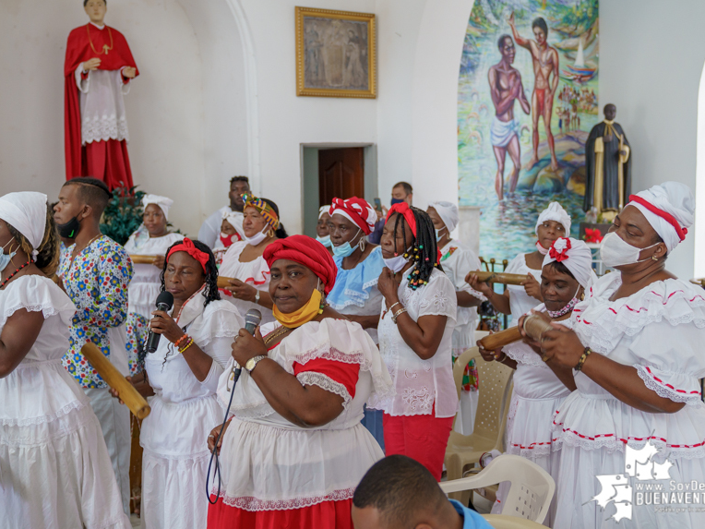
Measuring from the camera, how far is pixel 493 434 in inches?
164

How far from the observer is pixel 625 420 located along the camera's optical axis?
2350 mm

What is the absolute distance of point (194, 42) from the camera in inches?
347

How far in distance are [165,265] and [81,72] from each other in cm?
525

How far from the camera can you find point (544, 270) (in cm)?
330

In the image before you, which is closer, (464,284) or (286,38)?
(464,284)

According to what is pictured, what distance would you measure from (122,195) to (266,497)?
578 centimetres

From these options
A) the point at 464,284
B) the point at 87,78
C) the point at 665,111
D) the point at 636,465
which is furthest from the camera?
the point at 665,111

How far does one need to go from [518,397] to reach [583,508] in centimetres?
93

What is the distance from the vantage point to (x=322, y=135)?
8259 millimetres

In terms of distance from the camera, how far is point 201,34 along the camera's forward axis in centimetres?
869

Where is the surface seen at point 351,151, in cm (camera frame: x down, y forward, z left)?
(-154, 889, 2)

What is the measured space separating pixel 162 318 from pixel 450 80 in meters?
6.43

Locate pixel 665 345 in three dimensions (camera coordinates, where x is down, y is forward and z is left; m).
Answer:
(0.27, 2.19, -1.04)

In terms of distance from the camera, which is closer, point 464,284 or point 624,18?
point 464,284

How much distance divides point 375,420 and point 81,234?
1.93 meters

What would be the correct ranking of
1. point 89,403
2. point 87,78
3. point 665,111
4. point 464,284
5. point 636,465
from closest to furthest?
1. point 636,465
2. point 89,403
3. point 464,284
4. point 87,78
5. point 665,111

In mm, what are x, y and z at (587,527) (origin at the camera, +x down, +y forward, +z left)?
(958, 2399, -855)

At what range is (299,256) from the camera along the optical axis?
2219mm

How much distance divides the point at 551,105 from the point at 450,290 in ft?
31.6

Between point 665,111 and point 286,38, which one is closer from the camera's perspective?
point 286,38

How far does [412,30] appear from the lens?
796cm

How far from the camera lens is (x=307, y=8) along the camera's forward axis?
7982mm
